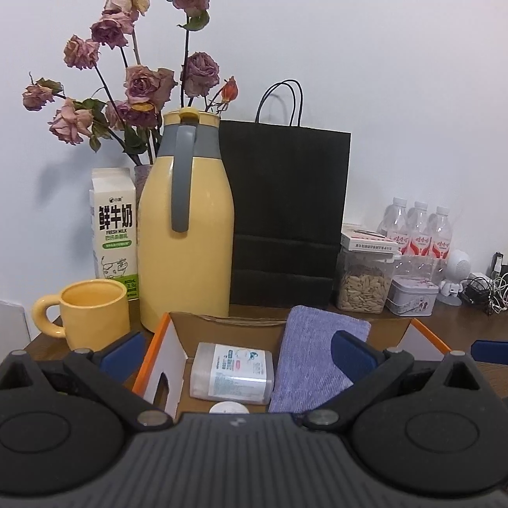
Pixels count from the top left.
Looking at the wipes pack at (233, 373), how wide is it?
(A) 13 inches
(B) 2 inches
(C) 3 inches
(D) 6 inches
C
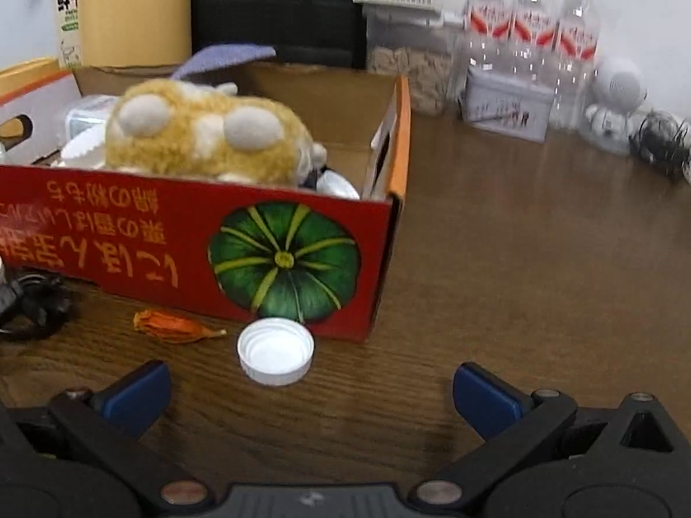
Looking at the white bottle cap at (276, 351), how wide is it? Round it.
1 inch
